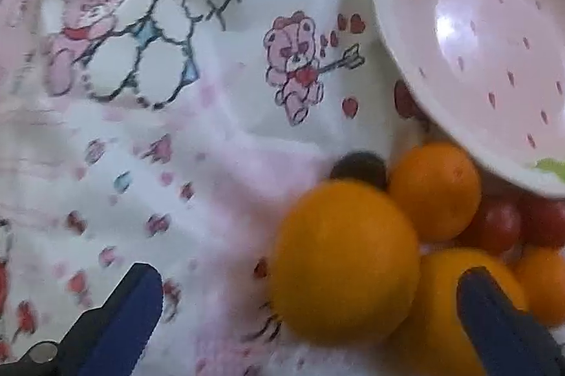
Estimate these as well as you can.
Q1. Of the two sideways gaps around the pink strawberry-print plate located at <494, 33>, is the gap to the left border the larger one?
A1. yes

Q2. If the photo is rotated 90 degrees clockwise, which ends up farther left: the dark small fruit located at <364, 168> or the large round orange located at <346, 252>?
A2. the large round orange

